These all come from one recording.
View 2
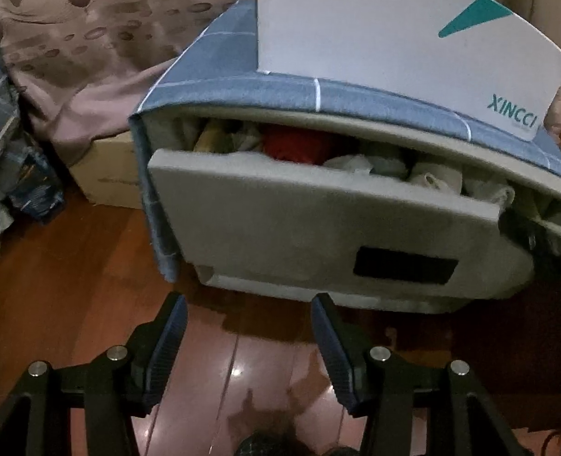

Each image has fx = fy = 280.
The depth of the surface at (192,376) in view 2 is 19.7 in.
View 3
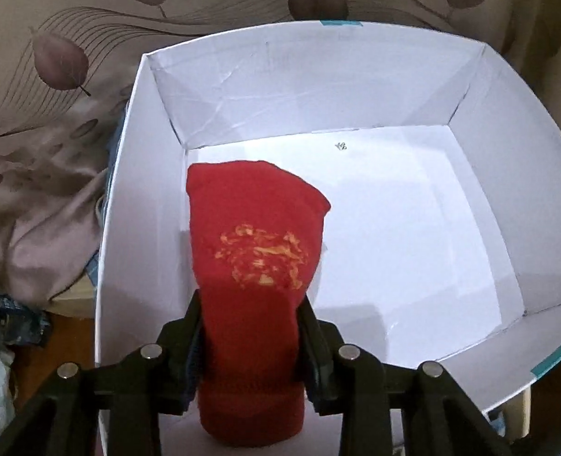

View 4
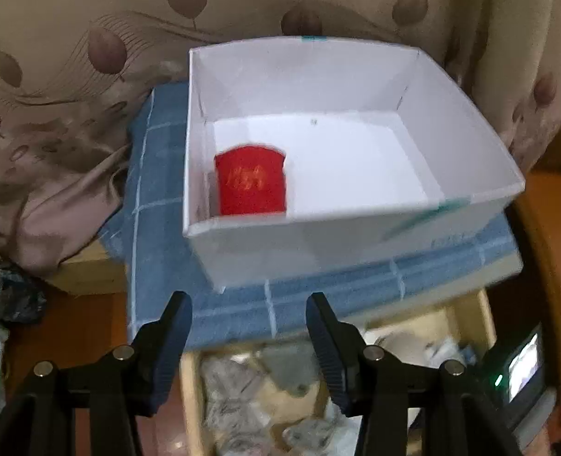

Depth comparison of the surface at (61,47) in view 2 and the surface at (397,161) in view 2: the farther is the surface at (61,47) in view 2.
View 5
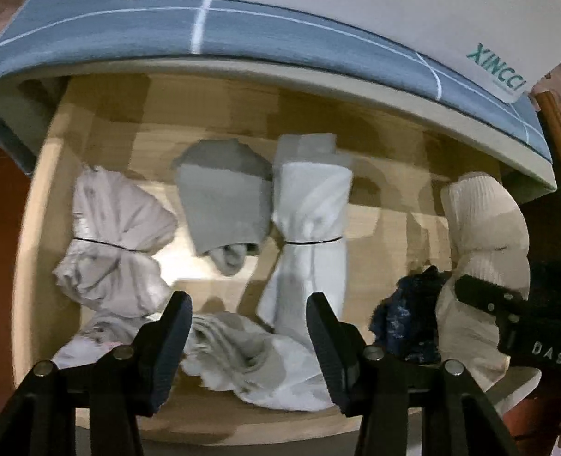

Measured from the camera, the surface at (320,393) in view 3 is 2.8 in away.
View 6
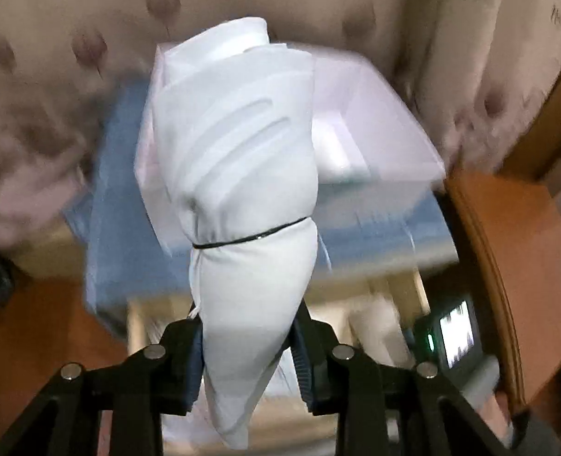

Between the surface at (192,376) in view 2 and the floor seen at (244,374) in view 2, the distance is 4.2 in.
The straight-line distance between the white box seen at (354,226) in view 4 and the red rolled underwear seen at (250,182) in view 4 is 4.0 in.
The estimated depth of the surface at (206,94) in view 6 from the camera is 2.7 in.
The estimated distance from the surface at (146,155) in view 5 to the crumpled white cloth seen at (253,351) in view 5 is 7.2 in.
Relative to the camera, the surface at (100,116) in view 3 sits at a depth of 12.0 in.
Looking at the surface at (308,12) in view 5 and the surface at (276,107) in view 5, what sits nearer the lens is the surface at (308,12) in view 5.
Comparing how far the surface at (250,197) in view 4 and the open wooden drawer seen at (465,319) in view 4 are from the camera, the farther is the open wooden drawer seen at (465,319) in view 4.
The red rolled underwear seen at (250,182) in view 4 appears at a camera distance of 9.4 in.
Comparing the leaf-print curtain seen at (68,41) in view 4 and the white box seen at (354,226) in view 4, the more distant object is the leaf-print curtain.
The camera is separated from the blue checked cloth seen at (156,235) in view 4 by 10.7 in.
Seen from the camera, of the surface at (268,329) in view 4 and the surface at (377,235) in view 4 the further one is the surface at (268,329) in view 4.
